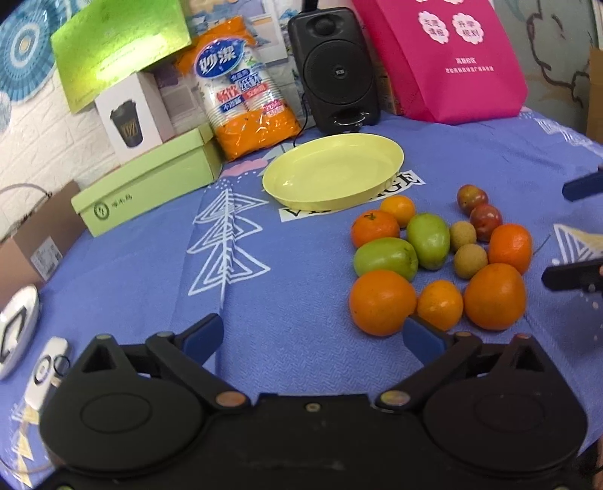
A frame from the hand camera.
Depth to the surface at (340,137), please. The camera sees the surface at (340,137) at a depth of 40.5 cm.
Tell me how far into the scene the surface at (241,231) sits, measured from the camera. Along the camera's viewing axis, the surface at (241,231) is 30.2 cm out.
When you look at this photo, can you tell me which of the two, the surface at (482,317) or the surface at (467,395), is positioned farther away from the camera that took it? Between the surface at (482,317) and the surface at (467,395), the greater distance from the camera belongs to the surface at (482,317).
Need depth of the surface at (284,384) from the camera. The surface at (284,384) has a depth from the camera of 16.0 cm.
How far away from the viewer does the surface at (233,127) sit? Measured from the camera, the surface at (233,127) is 44.3 cm away.
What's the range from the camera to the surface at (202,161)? The surface at (202,161) appears at a camera distance of 40.2 cm.
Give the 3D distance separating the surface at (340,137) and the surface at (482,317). The direct distance between the surface at (340,137) and the surface at (482,317) works out to 34.2 cm.
